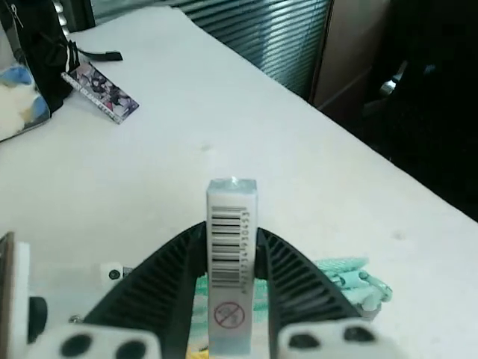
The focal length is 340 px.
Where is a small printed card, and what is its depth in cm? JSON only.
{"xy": [101, 91], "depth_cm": 47.3}
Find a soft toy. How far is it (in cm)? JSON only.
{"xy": [19, 105], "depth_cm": 40.8}
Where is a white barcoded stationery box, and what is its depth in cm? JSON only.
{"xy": [232, 247], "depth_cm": 12.5}
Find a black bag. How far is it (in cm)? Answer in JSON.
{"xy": [45, 52], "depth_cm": 42.1}
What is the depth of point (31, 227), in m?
0.36
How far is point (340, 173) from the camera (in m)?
0.46
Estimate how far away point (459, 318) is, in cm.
35.8
